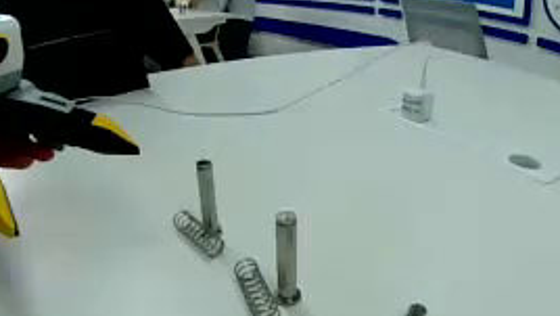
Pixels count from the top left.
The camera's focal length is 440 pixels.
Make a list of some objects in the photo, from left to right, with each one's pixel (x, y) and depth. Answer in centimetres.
- metal spring: [207, 243], 30.3 cm
- metal pin: [207, 206], 30.9 cm
- metal pin: [287, 291], 25.5 cm
- white power adapter: [416, 103], 55.0 cm

